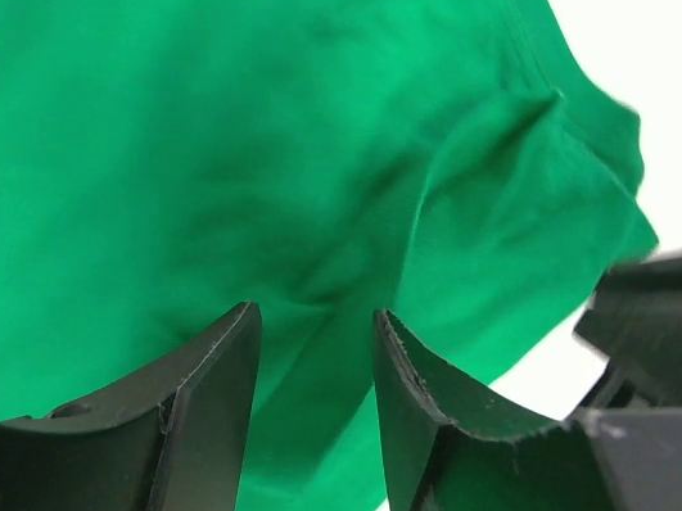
Operator: Quick one: depth of the surface at 272,213? Give it in cm. Digits only.
Robot: 17.4
Operator: Camera distance of the surface at 55,93? Give it in cm. Digits only.
Robot: 14.1
Operator: Let me know the depth of the surface at 171,295. Give it in cm. Digits only.
Robot: 16.4
